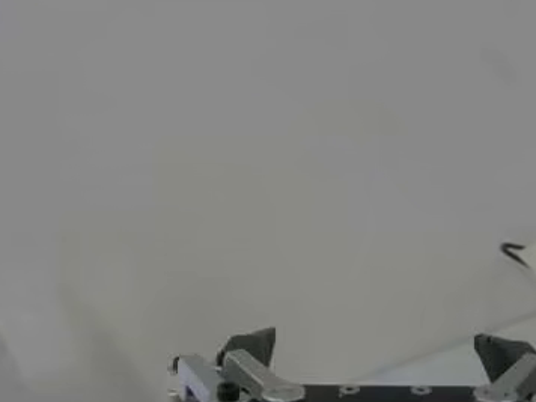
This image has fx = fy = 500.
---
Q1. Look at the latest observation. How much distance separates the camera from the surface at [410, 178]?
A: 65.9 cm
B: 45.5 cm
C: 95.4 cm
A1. A

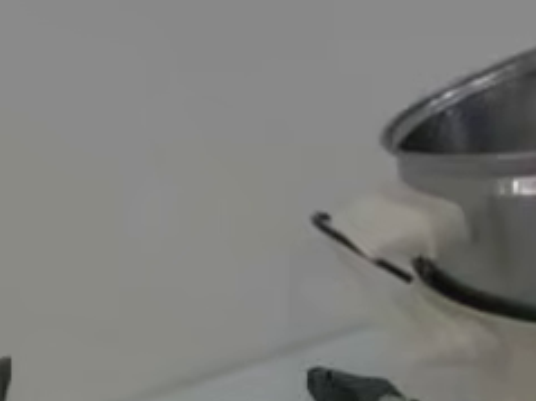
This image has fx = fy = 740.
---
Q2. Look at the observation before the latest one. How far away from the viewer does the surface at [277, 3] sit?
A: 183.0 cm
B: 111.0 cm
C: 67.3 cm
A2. C

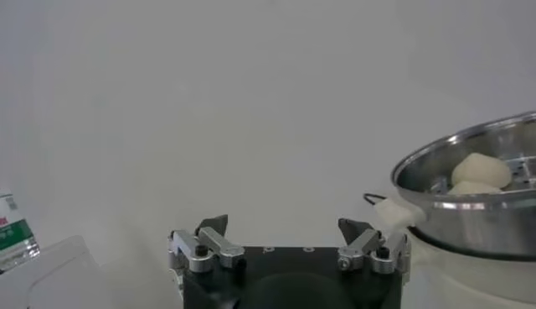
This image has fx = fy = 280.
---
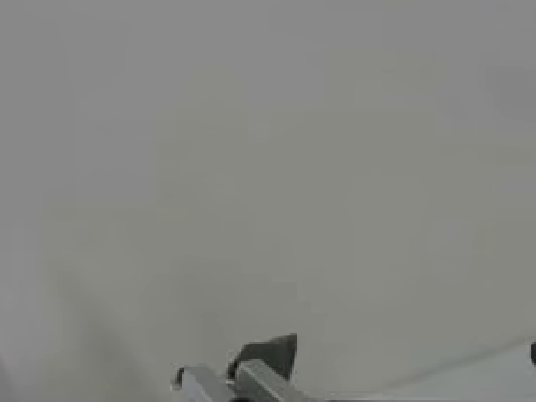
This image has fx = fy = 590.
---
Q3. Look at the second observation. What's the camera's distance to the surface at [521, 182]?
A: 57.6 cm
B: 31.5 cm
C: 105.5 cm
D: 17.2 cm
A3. B

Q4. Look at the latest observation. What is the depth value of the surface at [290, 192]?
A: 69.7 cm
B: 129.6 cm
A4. A

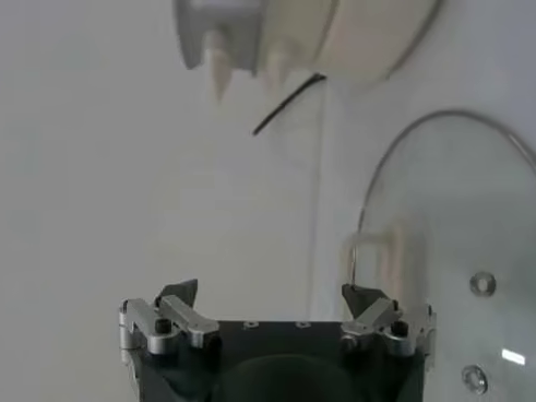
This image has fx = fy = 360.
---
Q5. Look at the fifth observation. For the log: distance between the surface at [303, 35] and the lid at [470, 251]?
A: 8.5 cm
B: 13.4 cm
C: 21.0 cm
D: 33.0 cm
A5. C

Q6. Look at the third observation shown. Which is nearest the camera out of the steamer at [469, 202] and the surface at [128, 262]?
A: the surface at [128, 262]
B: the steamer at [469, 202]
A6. B

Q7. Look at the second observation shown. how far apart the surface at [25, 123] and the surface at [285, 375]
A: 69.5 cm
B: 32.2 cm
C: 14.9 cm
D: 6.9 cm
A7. B

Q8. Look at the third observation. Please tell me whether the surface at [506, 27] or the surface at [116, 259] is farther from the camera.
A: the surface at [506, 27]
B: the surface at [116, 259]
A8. B

